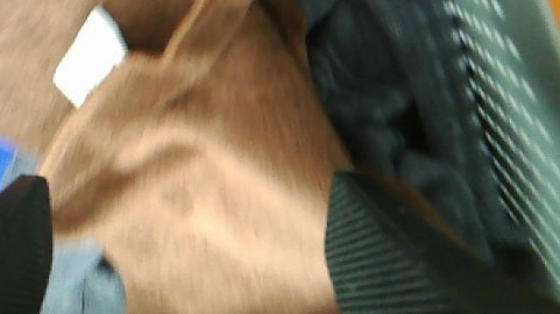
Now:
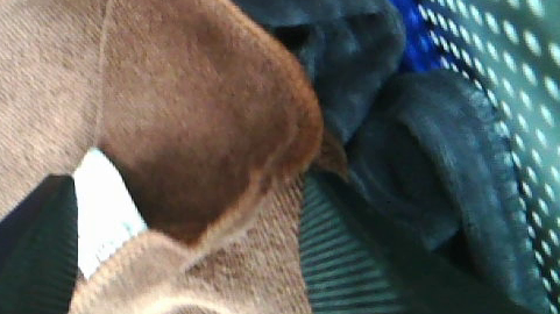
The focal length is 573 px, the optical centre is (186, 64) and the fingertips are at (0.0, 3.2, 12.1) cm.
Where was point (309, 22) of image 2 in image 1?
out of view
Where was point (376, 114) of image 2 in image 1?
out of view
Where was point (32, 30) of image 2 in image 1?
out of view
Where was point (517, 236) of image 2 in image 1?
[463, 109]
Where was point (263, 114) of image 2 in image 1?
out of view
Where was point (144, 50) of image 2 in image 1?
out of view
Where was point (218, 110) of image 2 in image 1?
out of view
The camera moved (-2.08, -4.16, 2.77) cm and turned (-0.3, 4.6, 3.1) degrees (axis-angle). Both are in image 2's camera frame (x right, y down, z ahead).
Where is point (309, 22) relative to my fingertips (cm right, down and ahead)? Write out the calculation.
In image 1: out of view, so can't triangulate
Depth by eye ≈ 17.7 cm
Right of the camera = (x − centre x) × depth ÷ focal length = (309 − 186) × 17.7 ÷ 573 = 3.8 cm
Down from the camera = (y − centre y) × depth ÷ focal length = (22 − 64) × 17.7 ÷ 573 = -1.3 cm
Offset = (right, down, depth) − fingertips = (3.8, -1.3, 17.7) − (0.0, 3.2, 12.1) = (3.8, -4.5, 5.6) cm
If I closed now, would that point be between the fingertips? no
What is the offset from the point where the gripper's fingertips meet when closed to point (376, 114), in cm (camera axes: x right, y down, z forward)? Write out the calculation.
In image 1: out of view, so can't triangulate
Depth by eye ≈ 17.7 cm
Right of the camera = (x − centre x) × depth ÷ focal length = (376 − 186) × 17.7 ÷ 573 = 5.9 cm
Down from the camera = (y − centre y) × depth ÷ focal length = (114 − 64) × 17.7 ÷ 573 = 1.5 cm
Offset = (right, down, depth) − fingertips = (5.9, 1.5, 17.7) − (0.0, 3.2, 12.1) = (5.9, -1.7, 5.6) cm
If I closed now, would that point be between the fingertips? no
